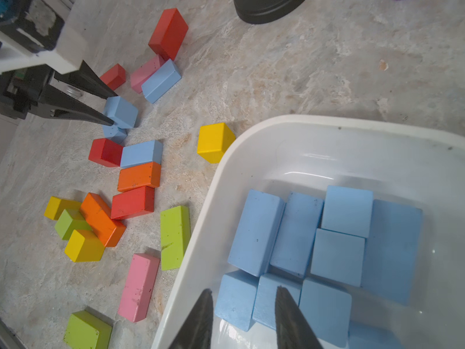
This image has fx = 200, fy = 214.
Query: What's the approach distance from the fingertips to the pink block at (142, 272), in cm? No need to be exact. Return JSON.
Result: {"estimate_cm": 9}
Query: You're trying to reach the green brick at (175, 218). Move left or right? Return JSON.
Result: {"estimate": "left"}
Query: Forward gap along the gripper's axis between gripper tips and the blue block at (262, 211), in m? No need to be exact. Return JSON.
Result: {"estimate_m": 0.07}
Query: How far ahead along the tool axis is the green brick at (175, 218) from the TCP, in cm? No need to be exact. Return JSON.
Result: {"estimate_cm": 12}
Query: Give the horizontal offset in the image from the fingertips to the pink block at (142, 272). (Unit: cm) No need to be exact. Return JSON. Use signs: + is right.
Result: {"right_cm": -11}
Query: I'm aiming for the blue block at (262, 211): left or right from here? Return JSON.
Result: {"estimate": "right"}
